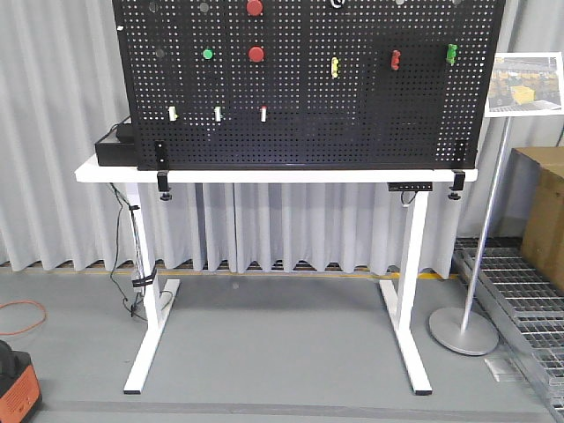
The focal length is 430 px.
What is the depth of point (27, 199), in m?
2.120
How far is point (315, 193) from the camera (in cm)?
205.0
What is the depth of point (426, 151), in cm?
125.7
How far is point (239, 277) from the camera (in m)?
2.196
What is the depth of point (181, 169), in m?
1.266
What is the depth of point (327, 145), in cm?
125.7
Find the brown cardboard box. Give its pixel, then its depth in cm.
(537, 191), 184.6 cm
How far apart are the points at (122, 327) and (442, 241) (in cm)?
156.3
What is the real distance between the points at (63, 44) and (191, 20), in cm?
105.6
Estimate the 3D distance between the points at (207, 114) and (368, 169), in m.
0.485
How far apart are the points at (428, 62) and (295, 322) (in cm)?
123.4
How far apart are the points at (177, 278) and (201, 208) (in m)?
0.405
